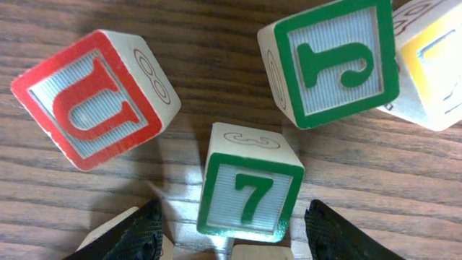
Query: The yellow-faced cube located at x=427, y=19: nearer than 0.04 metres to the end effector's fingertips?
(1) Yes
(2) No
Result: 2
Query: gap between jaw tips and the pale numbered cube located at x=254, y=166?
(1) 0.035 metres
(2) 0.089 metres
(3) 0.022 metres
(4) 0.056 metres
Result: 1
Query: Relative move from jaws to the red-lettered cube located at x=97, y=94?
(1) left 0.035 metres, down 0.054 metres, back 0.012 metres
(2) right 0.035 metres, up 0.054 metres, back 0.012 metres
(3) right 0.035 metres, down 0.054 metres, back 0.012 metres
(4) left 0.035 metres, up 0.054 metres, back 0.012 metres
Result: 4
